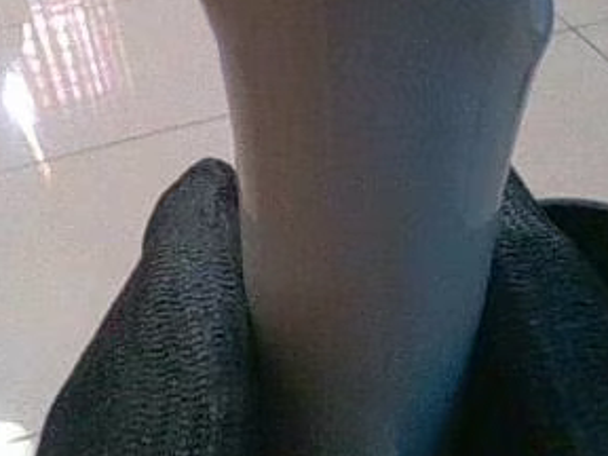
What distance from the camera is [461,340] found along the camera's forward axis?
0.07 metres

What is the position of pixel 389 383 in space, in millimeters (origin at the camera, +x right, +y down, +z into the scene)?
(6, 12, 66)

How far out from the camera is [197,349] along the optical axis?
0.202 feet

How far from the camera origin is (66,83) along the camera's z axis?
1532mm

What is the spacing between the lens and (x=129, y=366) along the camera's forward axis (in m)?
0.06

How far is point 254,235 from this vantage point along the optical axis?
6.4cm

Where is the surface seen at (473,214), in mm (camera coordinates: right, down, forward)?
(12, -1, 60)

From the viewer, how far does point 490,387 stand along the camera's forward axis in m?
0.07

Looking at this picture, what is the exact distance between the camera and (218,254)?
69 millimetres

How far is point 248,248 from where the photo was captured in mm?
67

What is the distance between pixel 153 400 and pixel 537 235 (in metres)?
0.03

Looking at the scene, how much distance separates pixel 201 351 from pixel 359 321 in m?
0.01

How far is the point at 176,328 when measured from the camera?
0.06m

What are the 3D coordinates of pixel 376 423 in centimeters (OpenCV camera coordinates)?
(0.6, 1.5, 6.9)

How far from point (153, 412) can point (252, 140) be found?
1.9 cm

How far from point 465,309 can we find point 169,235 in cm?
2.5
